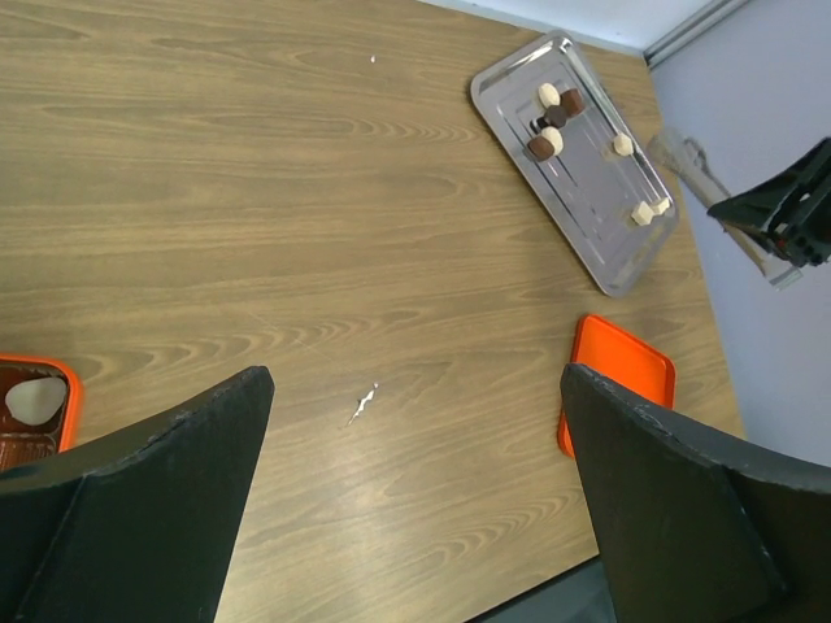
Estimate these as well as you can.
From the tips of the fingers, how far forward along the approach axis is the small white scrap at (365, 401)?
166 mm
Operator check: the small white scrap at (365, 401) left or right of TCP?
Left
